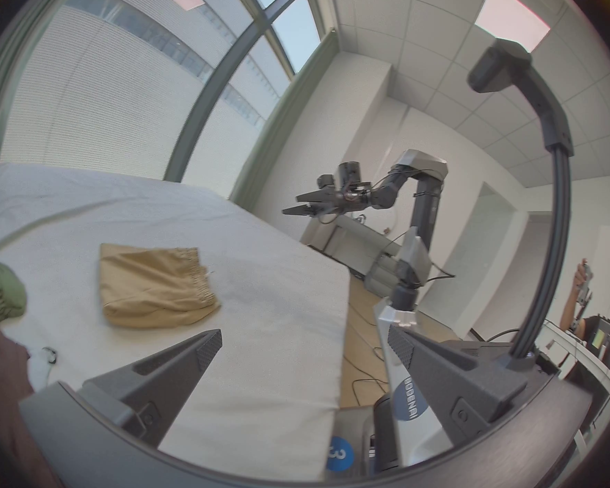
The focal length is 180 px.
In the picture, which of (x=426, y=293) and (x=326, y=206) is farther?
(x=426, y=293)

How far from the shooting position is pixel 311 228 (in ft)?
8.023

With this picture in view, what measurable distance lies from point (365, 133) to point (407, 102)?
43.59 inches

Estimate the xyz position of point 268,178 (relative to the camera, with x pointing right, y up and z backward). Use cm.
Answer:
(-47.2, 85.4, -219.7)

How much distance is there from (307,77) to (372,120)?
1.263 meters

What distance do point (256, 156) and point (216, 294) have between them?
1.759 m

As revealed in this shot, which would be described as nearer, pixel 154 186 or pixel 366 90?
pixel 154 186

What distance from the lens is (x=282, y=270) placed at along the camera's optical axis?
2.402 feet

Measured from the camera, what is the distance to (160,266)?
0.308 m

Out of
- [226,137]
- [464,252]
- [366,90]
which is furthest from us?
[464,252]

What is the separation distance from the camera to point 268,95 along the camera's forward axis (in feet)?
5.143

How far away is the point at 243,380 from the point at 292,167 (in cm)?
222.0

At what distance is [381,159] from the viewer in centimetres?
254.1

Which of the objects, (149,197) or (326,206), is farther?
(149,197)

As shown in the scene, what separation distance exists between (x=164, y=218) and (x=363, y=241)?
2565 millimetres

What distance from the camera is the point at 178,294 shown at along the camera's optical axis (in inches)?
11.36

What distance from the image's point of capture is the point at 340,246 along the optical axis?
2.813 meters

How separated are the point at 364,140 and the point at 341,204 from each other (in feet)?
9.131

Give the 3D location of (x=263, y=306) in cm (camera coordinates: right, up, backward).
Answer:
(-11.1, -16.9, -46.2)

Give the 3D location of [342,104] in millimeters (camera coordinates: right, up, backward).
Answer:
(481, 1759, -1875)

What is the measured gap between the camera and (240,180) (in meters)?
1.816

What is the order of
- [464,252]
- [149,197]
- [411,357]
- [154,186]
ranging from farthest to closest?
[464,252], [154,186], [149,197], [411,357]

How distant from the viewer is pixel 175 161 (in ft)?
3.766
